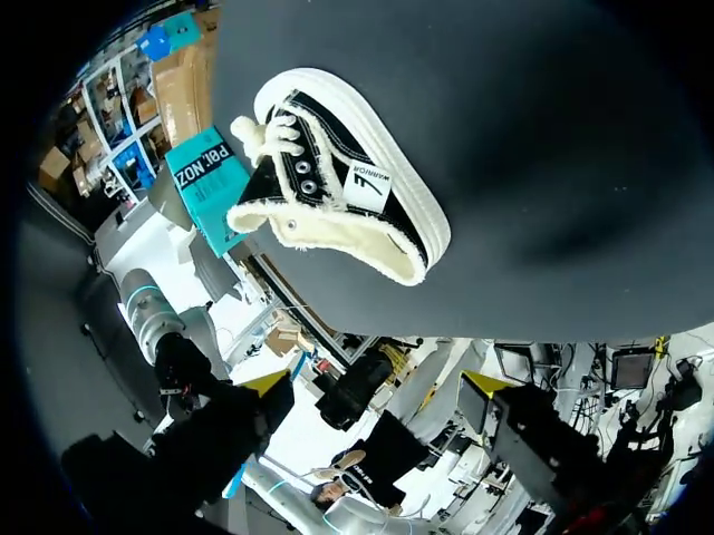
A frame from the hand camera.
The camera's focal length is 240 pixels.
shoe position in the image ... column 336, row 180
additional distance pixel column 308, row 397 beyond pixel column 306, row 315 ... 175.0 cm
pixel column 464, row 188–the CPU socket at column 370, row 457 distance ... not visible
